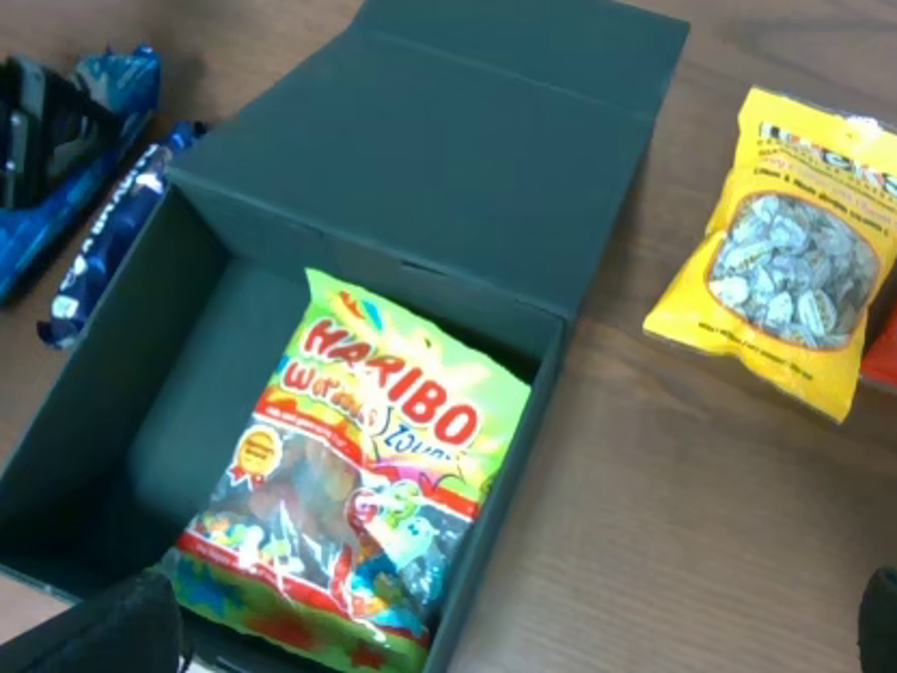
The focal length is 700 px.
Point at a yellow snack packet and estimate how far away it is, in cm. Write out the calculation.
Pixel: (766, 298)
Edge pixels: (716, 207), (881, 281)
Span in the image = sqrt((881 - 716)**2 + (281 - 207)**2) = 181 px
Actual span ~ 9.3 cm
Distance = focal length * actual span / span in the image = 700 * 9.3 / 181 = 36.0 cm
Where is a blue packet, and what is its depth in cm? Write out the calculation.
Pixel: (130, 208)
Edge pixels: (46, 342), (181, 124)
Span in the image = sqrt((181 - 46)**2 + (342 - 124)**2) = 256 px
Actual span ~ 14.1 cm
Distance = focal length * actual span / span in the image = 700 * 14.1 / 256 = 38.6 cm
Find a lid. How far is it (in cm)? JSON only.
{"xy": [445, 141], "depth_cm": 37.2}
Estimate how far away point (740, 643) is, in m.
0.34
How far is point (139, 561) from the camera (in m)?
0.35
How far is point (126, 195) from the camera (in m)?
0.38
